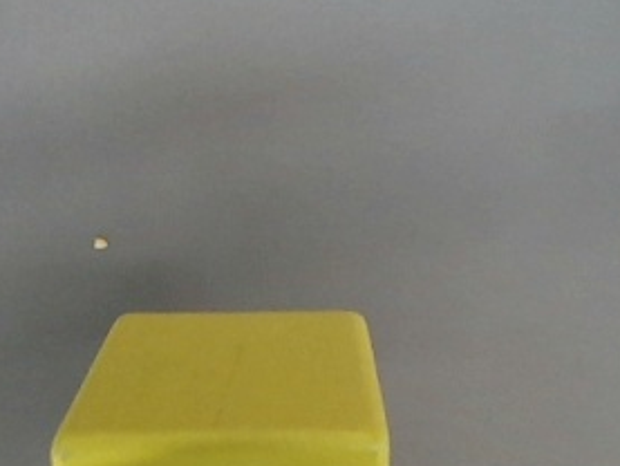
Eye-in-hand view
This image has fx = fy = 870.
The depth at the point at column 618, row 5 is 0.305 m.
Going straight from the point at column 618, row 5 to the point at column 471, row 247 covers 0.103 m.
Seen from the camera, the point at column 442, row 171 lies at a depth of 0.327 m.
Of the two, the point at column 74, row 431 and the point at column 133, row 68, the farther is the point at column 133, row 68.
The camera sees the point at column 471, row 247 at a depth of 0.336 m.
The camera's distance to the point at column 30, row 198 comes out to 0.336 m.
